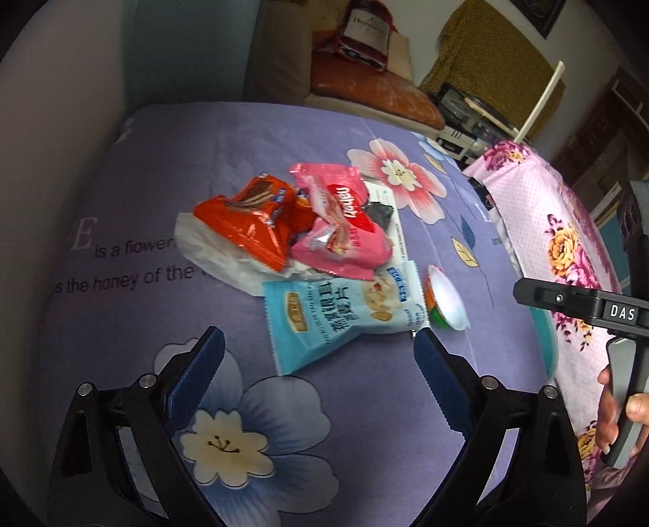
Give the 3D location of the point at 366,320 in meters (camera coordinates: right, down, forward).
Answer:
(0.034, 0.040, 0.169)

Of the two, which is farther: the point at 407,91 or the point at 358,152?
the point at 407,91

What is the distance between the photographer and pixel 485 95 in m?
1.12

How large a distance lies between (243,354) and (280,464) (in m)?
0.09

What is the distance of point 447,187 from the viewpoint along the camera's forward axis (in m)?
0.36

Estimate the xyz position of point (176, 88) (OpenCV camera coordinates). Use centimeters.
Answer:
(-24.3, -30.3, 29.9)

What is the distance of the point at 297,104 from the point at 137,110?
0.65m

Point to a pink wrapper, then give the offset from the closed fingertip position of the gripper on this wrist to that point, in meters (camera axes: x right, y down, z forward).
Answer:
[345,226], offset (0.022, -0.064, 0.063)

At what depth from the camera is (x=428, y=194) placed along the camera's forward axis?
12.81 inches

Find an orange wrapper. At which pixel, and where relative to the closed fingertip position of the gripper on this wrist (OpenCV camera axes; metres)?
(247, 221), offset (-0.049, -0.065, 0.039)

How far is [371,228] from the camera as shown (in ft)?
0.66

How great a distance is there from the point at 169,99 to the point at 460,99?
1.86 meters

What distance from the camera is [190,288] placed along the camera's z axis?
0.18 m

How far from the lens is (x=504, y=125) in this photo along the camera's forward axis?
1030mm

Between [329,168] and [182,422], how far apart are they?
227 millimetres

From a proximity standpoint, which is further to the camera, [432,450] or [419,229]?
[419,229]

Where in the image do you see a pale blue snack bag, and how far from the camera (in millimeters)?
(336,316), 177 millimeters

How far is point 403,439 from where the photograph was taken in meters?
0.16

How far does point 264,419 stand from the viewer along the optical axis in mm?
146

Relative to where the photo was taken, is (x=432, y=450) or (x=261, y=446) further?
(x=432, y=450)

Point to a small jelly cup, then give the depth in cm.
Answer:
(444, 300), 21.1 cm
